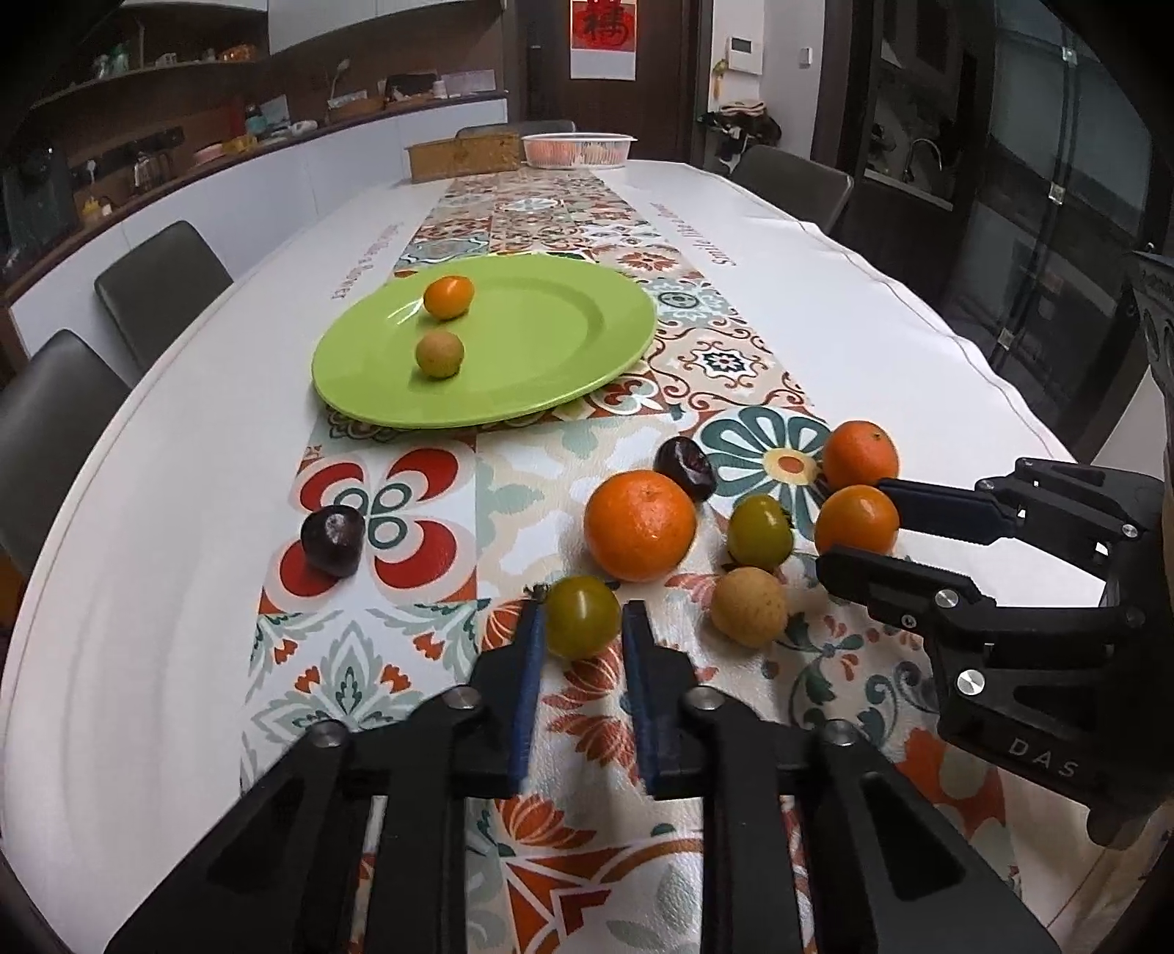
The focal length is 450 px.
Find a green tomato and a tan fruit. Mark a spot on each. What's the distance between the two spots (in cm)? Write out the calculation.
Green tomato: pixel (584, 615), depth: about 13.2 cm
Tan fruit: pixel (439, 354), depth: about 22.6 cm
Difference in the image plane: about 13.6 cm
Depth difference = 22.6 - 13.2 = 9.4 cm
Distance = sqrt(difference in the image plane^2 + depth difference^2) = sqrt(13.6^2 + 9.4^2) = 16.5 cm
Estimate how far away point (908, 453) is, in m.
0.214
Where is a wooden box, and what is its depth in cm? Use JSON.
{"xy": [463, 158], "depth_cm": 77.2}
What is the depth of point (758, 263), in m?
0.398
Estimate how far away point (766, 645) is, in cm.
14.7
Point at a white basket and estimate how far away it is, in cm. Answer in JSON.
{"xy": [580, 149], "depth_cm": 76.4}
